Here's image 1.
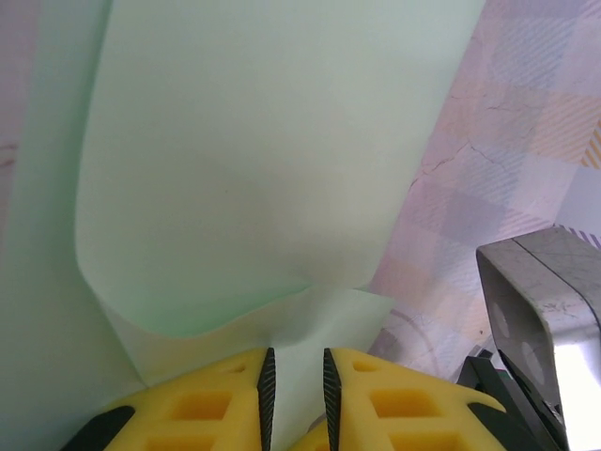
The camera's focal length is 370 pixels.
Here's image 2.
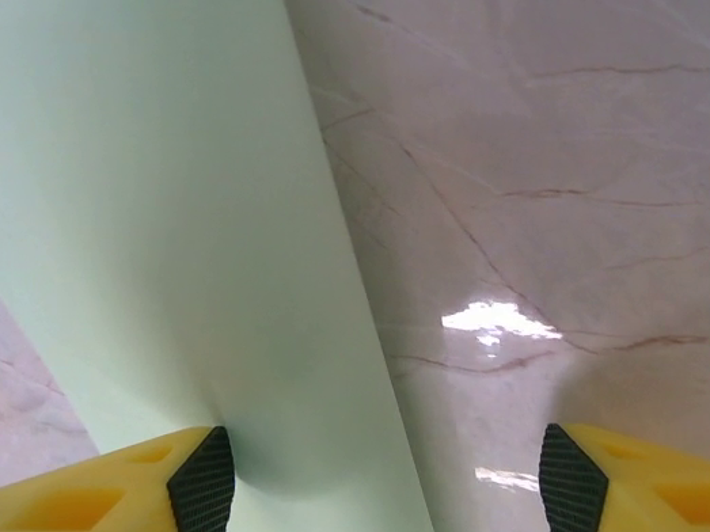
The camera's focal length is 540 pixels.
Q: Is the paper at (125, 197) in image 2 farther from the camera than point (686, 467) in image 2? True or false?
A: true
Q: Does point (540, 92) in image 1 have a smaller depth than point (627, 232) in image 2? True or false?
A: false
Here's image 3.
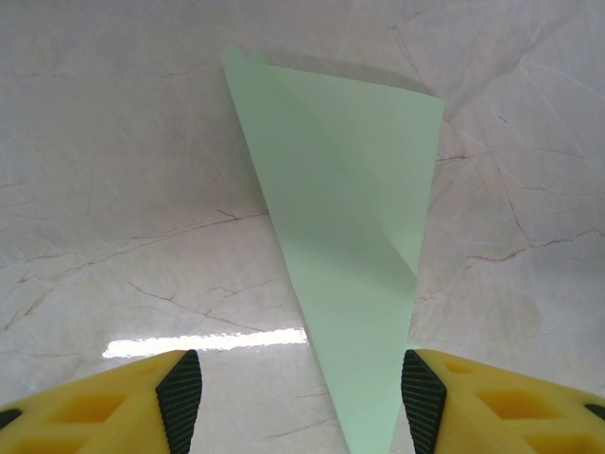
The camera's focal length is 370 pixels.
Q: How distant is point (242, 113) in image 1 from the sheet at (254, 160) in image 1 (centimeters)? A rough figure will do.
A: 1
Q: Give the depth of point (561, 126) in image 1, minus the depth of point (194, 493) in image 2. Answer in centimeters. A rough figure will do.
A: 19
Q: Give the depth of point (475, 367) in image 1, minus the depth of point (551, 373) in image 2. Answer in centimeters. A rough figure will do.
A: 5
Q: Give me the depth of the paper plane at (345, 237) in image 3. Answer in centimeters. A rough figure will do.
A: 15
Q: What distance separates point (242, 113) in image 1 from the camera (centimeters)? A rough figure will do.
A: 6
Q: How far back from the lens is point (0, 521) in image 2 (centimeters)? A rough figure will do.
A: 6
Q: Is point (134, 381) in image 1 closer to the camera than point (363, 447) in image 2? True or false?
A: true
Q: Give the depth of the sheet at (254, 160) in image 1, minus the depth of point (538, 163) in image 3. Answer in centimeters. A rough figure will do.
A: -10
